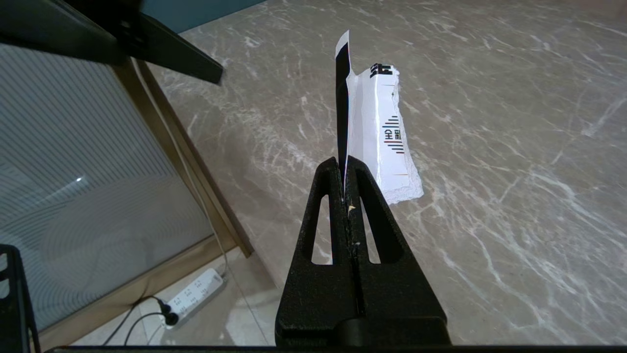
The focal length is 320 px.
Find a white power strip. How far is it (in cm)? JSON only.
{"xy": [203, 288], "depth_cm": 106.3}
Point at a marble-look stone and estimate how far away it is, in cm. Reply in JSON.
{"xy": [512, 65], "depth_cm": 33.3}
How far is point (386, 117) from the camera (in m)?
0.118
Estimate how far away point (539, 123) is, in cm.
27.2
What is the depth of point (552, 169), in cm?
23.8
